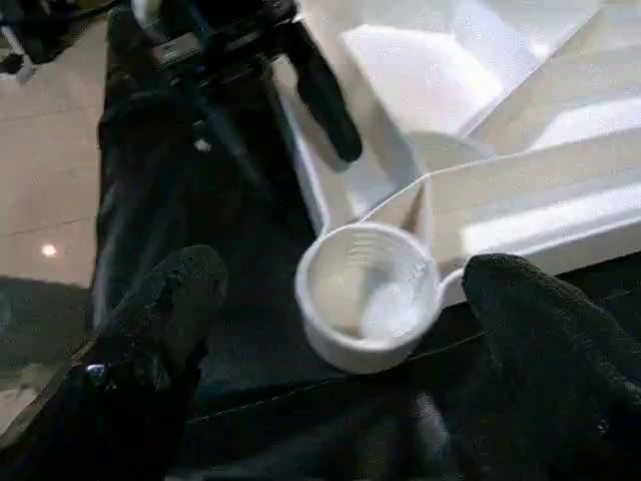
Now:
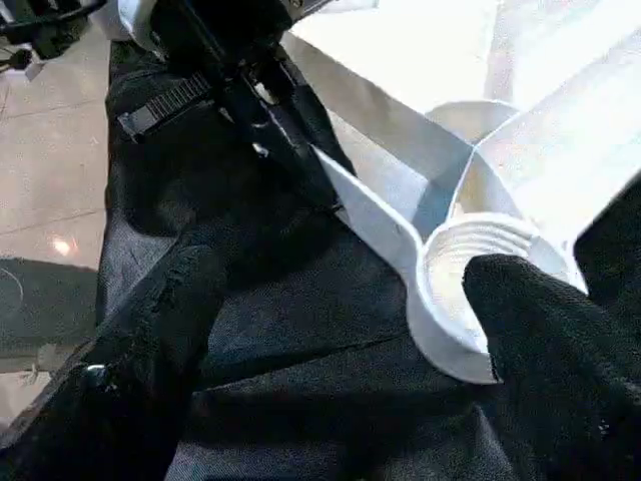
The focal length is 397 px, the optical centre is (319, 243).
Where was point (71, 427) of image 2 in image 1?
on the gripper
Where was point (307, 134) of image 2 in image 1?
moved
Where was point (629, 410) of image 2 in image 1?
on the gripper
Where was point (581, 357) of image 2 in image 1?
on the gripper
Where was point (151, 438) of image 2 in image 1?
on the gripper
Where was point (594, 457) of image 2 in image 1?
on the gripper
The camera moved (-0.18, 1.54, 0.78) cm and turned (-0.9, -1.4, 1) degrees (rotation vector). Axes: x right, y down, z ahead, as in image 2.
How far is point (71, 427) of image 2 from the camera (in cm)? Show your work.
Match in image 1: it moves with the camera, so can't triangulate
Depth by eye ≈ 5.7 cm
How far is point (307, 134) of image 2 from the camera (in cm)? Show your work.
Match in image 1: it moved, so can't triangulate
Depth by eye ≈ 20.6 cm
